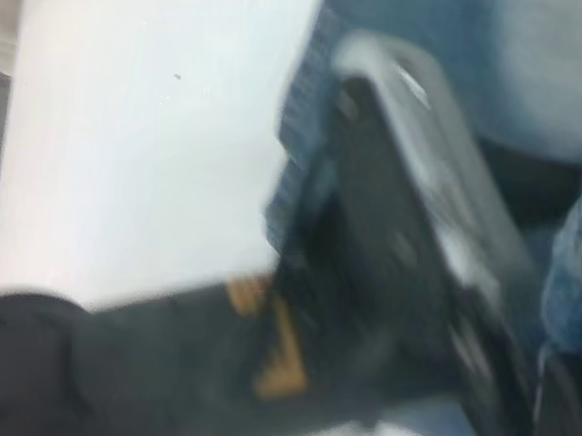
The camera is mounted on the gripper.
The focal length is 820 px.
1. Between the point at <92, 165> and the point at <204, 269>, which is nearer the lens?
the point at <204, 269>
2. How far away does the point at <114, 154> sit from the point where this was shot? Use inches. Roughly is fine.
approximately 29 inches
3. Of the point at <164, 255> and the point at <255, 180>, is the latter farther from the camera? (Y/N)
N
4. i need the depth for the point at <214, 15>
Use inches. Roughly is fine.
approximately 24 inches
